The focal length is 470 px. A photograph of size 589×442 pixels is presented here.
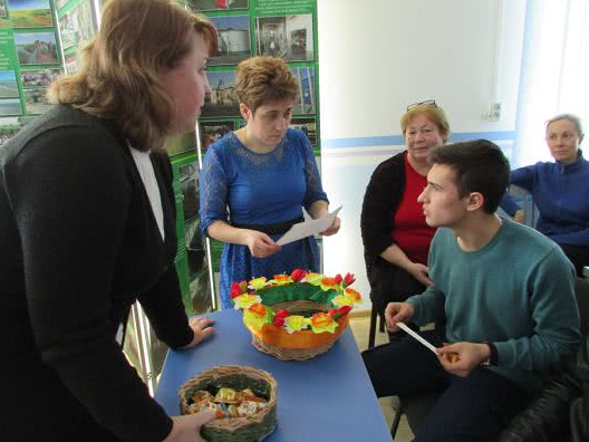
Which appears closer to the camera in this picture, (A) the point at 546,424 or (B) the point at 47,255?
(B) the point at 47,255

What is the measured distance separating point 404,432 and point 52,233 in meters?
1.96

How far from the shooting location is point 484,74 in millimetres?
3061

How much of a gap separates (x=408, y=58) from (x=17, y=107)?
7.25 ft

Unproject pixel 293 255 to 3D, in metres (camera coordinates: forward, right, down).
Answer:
(2.02, 0.00, 0.15)

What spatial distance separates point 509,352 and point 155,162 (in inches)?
41.7

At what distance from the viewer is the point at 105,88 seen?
0.79m

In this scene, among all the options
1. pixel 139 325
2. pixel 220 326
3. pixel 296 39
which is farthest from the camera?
pixel 296 39

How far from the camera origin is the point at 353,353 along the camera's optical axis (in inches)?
47.2

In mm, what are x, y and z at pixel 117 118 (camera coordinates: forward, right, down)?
(800, -299, -172)

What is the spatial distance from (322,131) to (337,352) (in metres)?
2.11

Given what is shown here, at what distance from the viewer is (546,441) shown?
3.67ft

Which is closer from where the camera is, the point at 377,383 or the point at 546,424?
the point at 546,424

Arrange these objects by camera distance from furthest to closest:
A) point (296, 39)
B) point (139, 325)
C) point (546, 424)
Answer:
point (296, 39) > point (139, 325) > point (546, 424)

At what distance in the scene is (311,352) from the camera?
116 cm

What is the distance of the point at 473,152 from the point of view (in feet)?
4.99

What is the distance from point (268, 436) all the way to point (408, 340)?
0.83m

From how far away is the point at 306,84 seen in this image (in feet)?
8.78

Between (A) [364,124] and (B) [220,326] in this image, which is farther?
(A) [364,124]

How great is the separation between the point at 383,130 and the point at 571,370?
213 centimetres

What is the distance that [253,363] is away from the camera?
1.17m

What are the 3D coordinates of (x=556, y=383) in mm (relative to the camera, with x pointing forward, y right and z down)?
(1213, 679, 422)

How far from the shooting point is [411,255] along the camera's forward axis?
2411 mm
